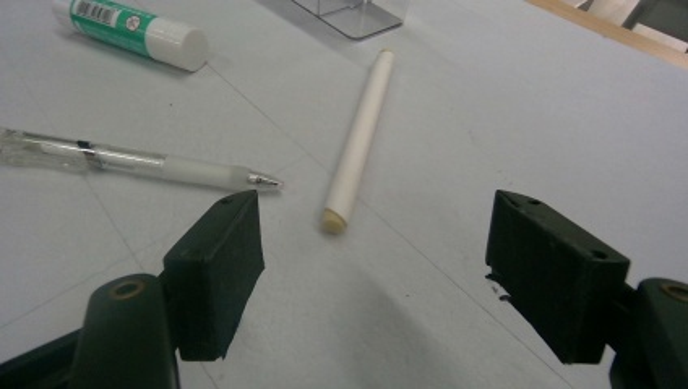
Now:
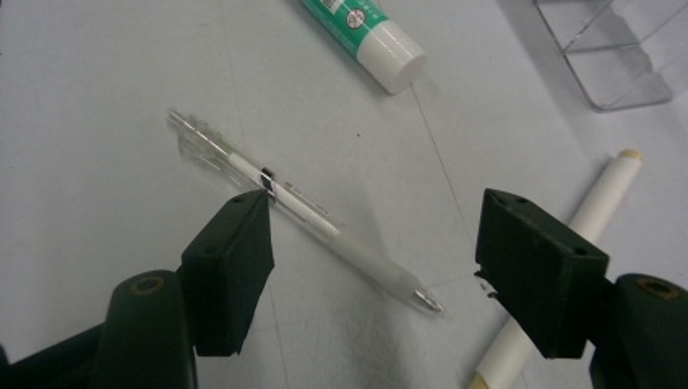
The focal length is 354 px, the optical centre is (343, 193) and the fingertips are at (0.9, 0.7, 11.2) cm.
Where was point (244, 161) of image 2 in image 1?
[57, 143]
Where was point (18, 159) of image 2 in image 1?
out of view
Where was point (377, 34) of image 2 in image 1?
[154, 27]
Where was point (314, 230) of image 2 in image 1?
[144, 171]
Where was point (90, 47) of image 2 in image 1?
out of view
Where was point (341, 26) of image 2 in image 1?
[125, 34]
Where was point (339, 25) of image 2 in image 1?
[123, 33]
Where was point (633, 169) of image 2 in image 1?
[389, 58]
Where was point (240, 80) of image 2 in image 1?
[43, 98]
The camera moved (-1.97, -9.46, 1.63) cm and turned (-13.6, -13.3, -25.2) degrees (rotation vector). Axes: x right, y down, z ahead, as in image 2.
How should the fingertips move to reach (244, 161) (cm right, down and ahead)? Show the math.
Same point in image 1: (57, 143)
Lens distortion: small
With the camera's turn undone = (57, 143) rotated by (13.6, 13.3, 25.2) degrees = (213, -30)
Parallax in y = -30 - 161 = -191 px
Pixels from centre = -30 - 193 = -223 px
Depth = (focal length * move down - pixels from centre * move ahead) / parallax = (354 * (-9.46) - (-223) * 1.63) / (-191) = (-3348.84 - (-363.49)) / (-191) = -2985.35 / (-191) = 15.6 cm
Right of the camera = (x - centre x) * depth / focal length = (244 - 343) * 15.6 / 354 = -4.4 cm
Down from the camera = (y - centre y) * depth / focal length = (161 - 193) * 15.6 / 354 = -1.4 cm
From the fingertips = (right, down, depth) - fingertips = (-4.4, -1.4, 15.6) - (0.9, 0.7, 11.2) = (-5.3, -2.1, 4.4) cm
Would closing now pinch that exact spot? no
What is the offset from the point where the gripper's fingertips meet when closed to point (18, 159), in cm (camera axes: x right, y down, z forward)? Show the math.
Same point in image 1: out of view, so can't triangulate
Estimated depth ≈ 15.2 cm
Right of the camera ≈ -14.1 cm
Down from the camera ≈ -1.5 cm
From the fingertips = (right, down, depth) - fingertips = (-14.1, -1.5, 15.2) - (0.9, 0.7, 11.2) = (-15.0, -2.2, 4.0) cm
Would closing now pinch that exact spot? no
